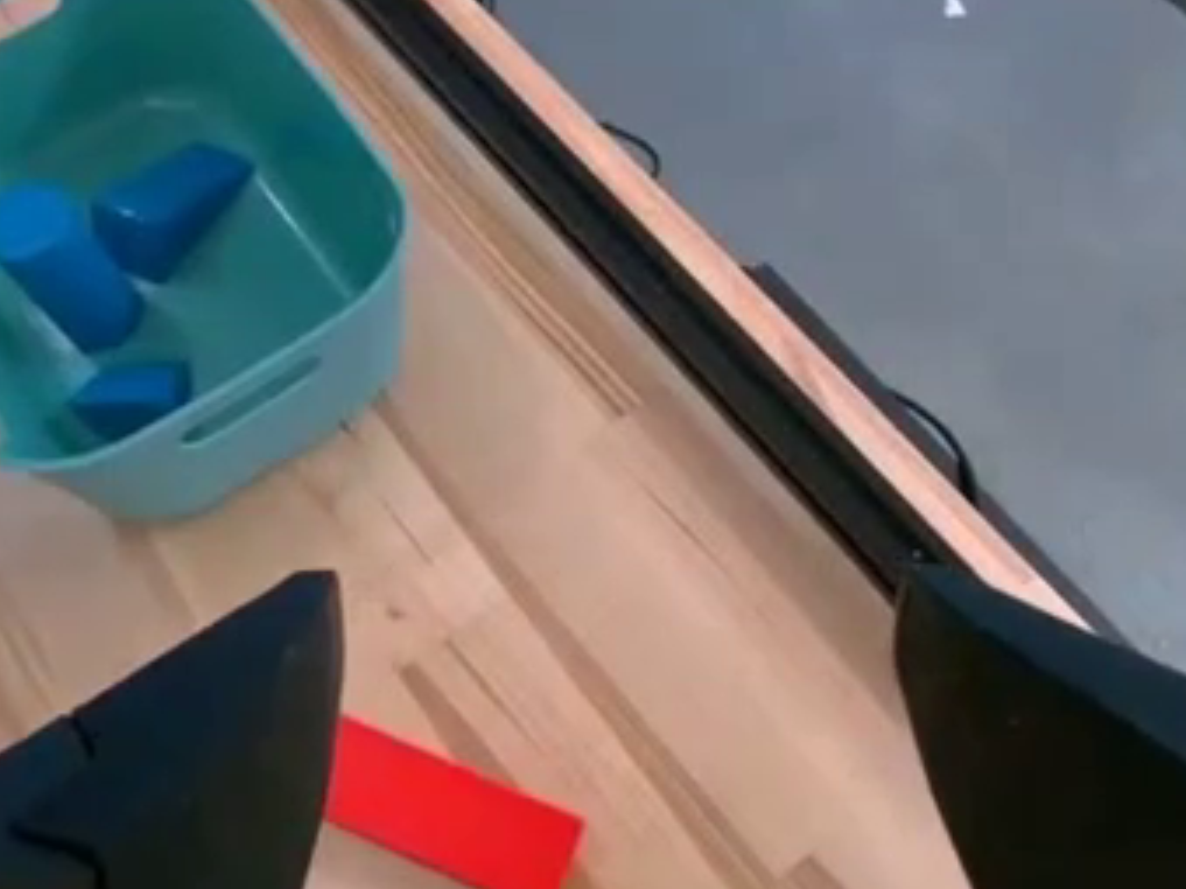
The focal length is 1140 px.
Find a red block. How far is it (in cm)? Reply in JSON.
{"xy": [414, 803], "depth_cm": 32.9}
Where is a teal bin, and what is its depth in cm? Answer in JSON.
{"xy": [159, 64], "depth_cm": 45.7}
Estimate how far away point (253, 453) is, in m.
0.368
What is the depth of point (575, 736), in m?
0.350
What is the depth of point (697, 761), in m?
0.346
